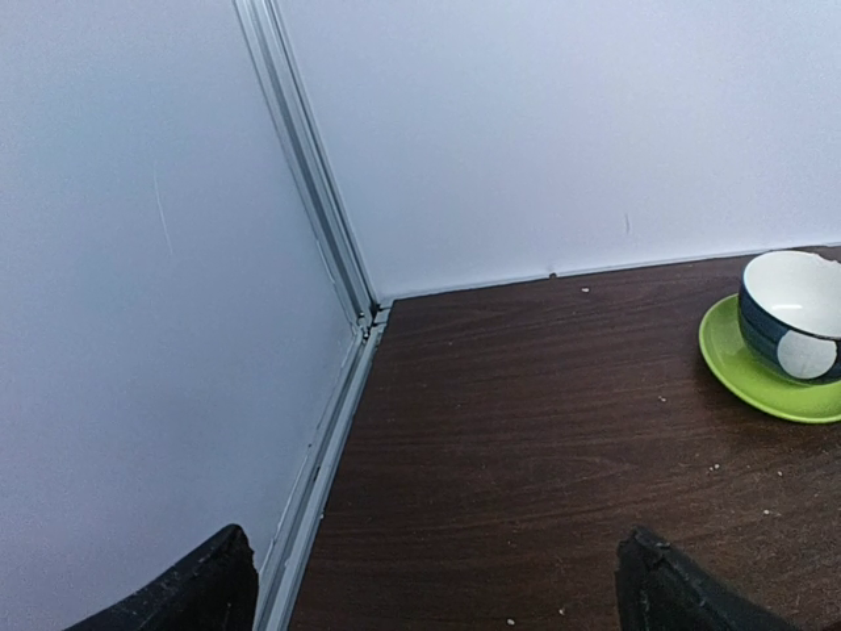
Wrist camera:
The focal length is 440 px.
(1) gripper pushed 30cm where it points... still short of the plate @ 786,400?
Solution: no
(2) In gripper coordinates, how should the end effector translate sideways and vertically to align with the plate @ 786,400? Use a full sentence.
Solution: In gripper coordinates, pointing the fingers straight at the plate @ 786,400 calls for a shift of 0.238m right and 0.052m down.
